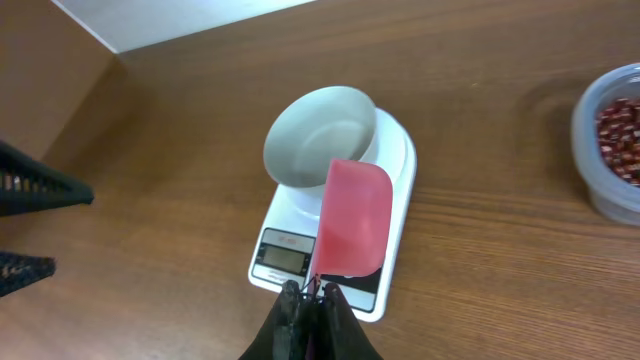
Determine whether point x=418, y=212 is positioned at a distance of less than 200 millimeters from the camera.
nope
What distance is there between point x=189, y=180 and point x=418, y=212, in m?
0.351 meters
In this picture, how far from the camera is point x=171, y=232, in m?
0.463 meters
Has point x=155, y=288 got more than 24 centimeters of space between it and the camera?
yep
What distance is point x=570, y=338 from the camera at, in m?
0.231 meters
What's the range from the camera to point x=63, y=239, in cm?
57.3 centimeters
